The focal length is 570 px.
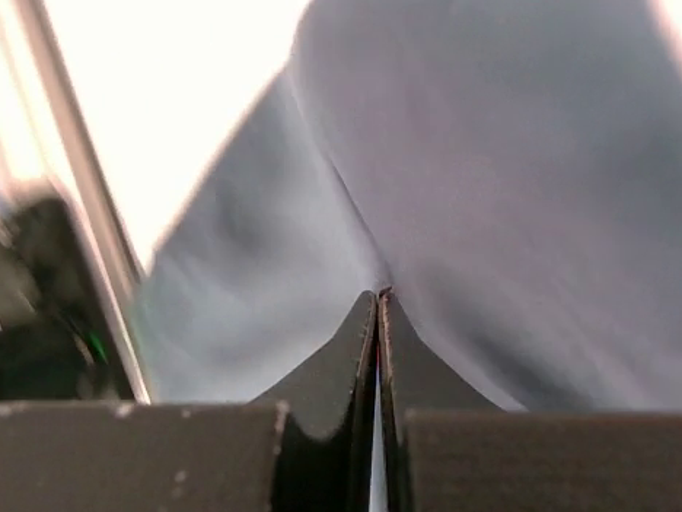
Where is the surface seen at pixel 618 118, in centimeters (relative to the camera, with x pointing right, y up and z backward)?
(12.0, 5.9, -23.5)

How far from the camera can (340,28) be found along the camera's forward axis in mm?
276

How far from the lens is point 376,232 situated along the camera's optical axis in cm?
27.4

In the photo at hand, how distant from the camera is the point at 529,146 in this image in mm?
249

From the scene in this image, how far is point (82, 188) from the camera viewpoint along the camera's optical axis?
34.2 cm

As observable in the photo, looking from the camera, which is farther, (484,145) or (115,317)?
(115,317)

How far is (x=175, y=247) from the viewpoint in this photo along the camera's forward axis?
32.2cm

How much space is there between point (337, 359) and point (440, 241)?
0.568 ft

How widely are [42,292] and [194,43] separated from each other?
173 millimetres

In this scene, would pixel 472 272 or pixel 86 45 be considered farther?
pixel 86 45

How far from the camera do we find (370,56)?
0.272m

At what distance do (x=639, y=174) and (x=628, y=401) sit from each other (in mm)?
97

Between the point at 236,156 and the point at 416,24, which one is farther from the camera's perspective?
the point at 236,156

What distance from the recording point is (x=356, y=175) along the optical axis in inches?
10.90

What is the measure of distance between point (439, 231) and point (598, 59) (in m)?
0.103

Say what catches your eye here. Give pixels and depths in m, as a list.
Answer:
- blue-grey cloth (525, 167): 0.250 m

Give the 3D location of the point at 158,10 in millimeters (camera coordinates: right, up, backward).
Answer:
(-102, 136, -318)

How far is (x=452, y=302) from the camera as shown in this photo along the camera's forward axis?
0.261 metres
